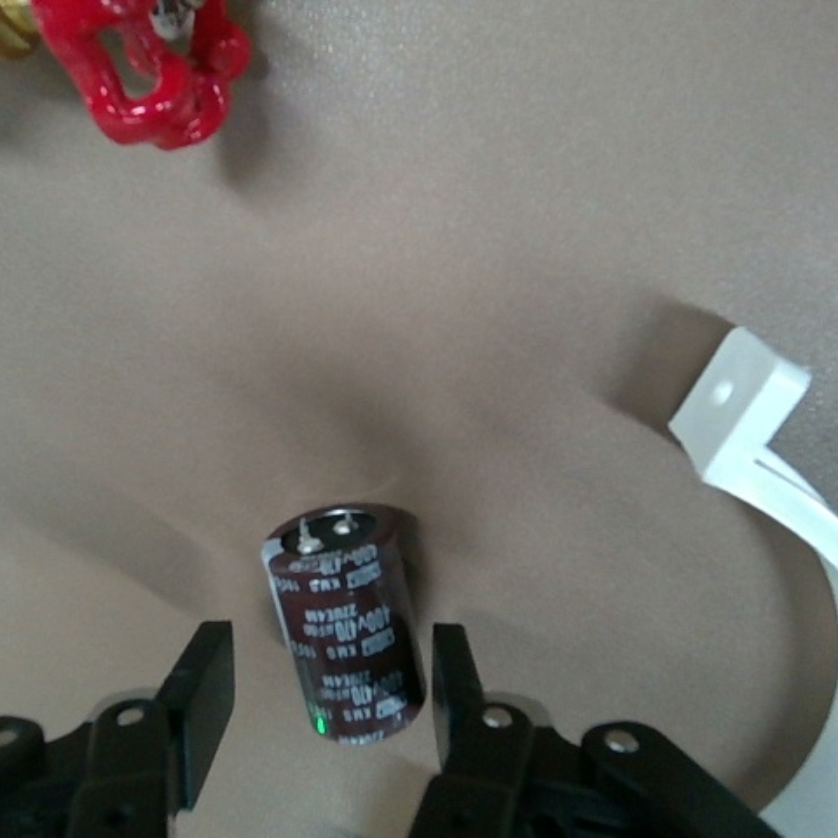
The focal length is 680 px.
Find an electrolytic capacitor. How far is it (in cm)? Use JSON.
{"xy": [341, 631], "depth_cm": 14.2}
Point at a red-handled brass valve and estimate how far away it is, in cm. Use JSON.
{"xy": [159, 72], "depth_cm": 10.4}
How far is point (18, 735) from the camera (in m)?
0.108
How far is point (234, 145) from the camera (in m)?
0.138
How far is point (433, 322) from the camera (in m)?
0.145
